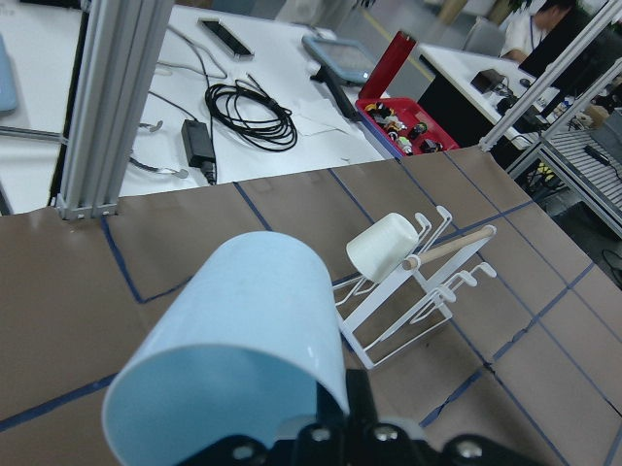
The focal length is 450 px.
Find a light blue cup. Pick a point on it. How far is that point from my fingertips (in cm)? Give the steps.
Where the fingertips would meet: at (348, 396), depth ≈ 16.0 cm
Light blue cup: at (234, 358), depth ≈ 18.3 cm
Ahead = object depth − fingertip depth = 18.3 − 16.0 = 2.3 cm
Right of the fingertips ≈ -4.4 cm
Down from the fingertips ≈ -0.7 cm
Total distance = √(ahead² + right² + down²) = √(2.3² + (-4.4)² + (-0.7)²) = 5.0 cm
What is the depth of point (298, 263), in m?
0.173
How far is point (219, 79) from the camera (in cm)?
122.9
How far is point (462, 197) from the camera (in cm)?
125.2
